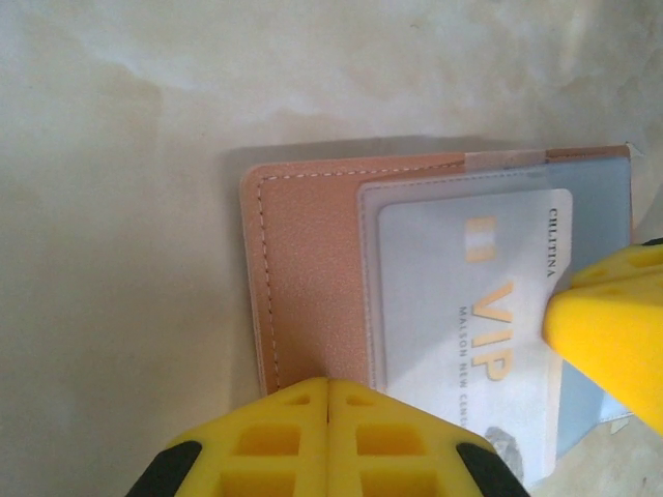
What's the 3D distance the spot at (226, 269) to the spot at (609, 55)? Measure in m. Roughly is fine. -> ~0.17 metres
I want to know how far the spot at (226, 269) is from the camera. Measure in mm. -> ~85 millimetres
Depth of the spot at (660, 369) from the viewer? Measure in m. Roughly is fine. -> ~0.09 metres
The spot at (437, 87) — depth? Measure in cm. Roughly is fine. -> ~11 centimetres
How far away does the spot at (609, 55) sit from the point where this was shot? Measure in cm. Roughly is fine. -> ~16 centimetres
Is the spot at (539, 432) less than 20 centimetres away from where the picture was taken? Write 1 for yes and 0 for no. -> 1
